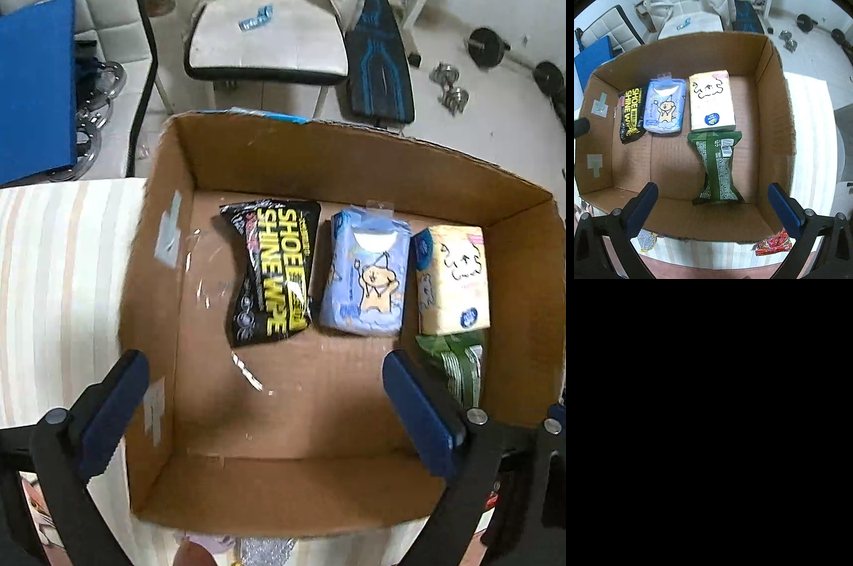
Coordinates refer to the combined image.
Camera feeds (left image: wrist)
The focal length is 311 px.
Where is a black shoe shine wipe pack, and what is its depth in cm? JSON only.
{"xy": [275, 270], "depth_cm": 22.8}
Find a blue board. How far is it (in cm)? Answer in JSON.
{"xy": [22, 96], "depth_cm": 42.9}
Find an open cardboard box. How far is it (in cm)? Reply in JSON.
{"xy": [522, 275], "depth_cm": 21.1}
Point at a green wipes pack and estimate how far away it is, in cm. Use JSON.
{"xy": [457, 365], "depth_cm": 20.2}
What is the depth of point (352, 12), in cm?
67.5
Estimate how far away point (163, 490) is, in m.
0.157
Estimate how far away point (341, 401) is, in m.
0.242
